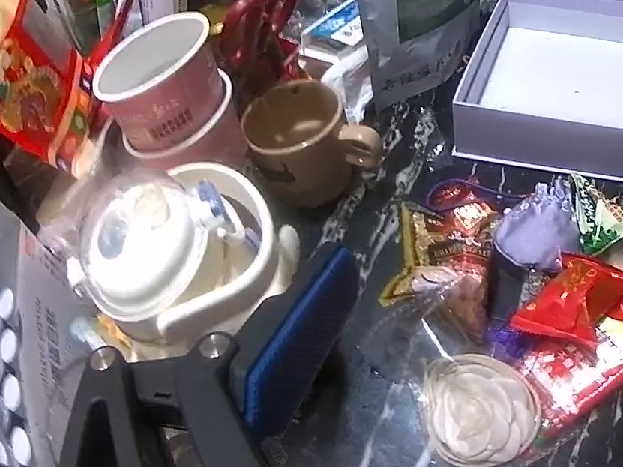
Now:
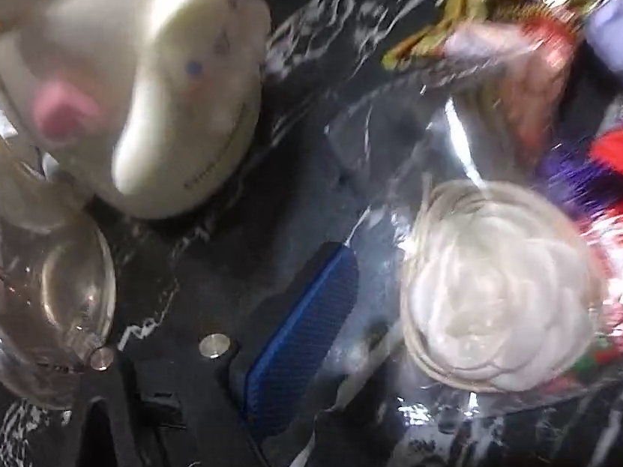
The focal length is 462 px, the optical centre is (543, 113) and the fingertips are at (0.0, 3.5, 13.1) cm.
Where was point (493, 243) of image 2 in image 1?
[469, 386]
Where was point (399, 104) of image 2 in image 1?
[395, 325]
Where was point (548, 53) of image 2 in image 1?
[471, 274]
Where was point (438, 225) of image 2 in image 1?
[436, 383]
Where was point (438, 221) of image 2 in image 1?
[436, 381]
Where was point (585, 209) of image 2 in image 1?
[516, 356]
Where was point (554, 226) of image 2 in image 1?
[500, 370]
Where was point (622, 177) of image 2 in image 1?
[531, 334]
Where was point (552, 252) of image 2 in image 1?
[501, 384]
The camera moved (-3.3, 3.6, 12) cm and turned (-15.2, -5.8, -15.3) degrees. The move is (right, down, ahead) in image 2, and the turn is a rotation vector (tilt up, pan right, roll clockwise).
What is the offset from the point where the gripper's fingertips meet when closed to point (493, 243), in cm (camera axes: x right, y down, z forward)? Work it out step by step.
Same point in image 1: (469, 386)
Lens distortion: too large to triangulate
Depth ≈ 14.3 cm
Right of the camera ≈ -1.6 cm
Down from the camera ≈ 4.2 cm
Offset = (right, down, depth) - fingertips = (-1.6, 4.2, 14.3) - (0.0, 3.5, 13.1) = (-1.6, 0.7, 1.2) cm
Would closing now pinch that exact spot? maybe
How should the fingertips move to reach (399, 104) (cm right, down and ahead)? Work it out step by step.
Same point in image 1: (395, 325)
Lens distortion: too large to triangulate
Depth ≈ 14.4 cm
Right of the camera ≈ -4.7 cm
Down from the camera ≈ -0.3 cm
Offset = (right, down, depth) - fingertips = (-4.7, -0.3, 14.4) - (0.0, 3.5, 13.1) = (-4.7, -3.8, 1.3) cm
Would closing now pinch that exact spot? no
